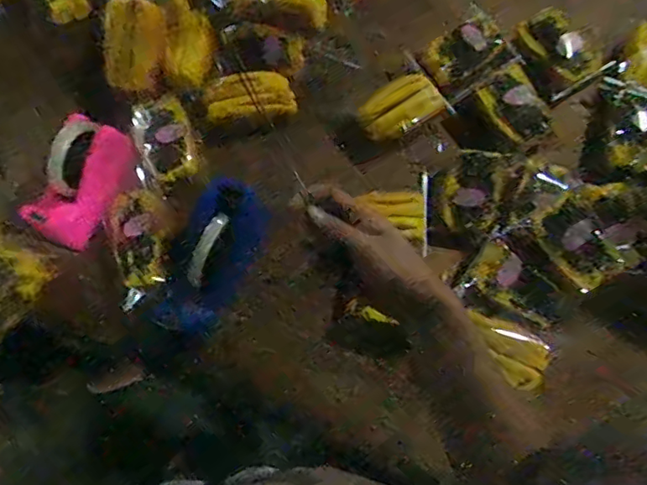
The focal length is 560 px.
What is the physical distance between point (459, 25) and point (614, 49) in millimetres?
187

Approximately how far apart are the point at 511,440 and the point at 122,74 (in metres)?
0.627

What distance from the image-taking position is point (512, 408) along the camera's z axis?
638 millimetres

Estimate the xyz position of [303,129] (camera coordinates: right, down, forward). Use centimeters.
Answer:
(-2.6, -14.3, 71.7)

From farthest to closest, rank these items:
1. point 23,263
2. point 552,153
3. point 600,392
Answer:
point 552,153 → point 600,392 → point 23,263

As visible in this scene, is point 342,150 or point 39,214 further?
point 342,150

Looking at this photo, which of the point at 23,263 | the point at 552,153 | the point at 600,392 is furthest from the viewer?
the point at 552,153

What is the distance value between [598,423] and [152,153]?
598mm

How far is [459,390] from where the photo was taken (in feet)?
2.123

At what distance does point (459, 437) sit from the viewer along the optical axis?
641 mm

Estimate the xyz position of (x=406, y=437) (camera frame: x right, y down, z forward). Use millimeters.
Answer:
(95, 225, 653)

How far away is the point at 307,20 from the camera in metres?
0.706

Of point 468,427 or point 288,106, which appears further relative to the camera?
point 288,106

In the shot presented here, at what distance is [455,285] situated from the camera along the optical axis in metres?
0.681

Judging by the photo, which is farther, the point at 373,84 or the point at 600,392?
the point at 373,84

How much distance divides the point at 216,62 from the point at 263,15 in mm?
86

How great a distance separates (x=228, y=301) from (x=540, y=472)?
1.276 ft

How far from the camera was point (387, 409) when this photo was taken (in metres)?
0.657

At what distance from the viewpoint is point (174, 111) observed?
69.2 centimetres

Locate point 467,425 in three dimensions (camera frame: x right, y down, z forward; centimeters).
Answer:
(16.3, 20.7, 64.4)

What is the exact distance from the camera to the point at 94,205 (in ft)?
2.180

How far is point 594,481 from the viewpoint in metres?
0.602

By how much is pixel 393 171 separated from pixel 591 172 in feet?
0.788
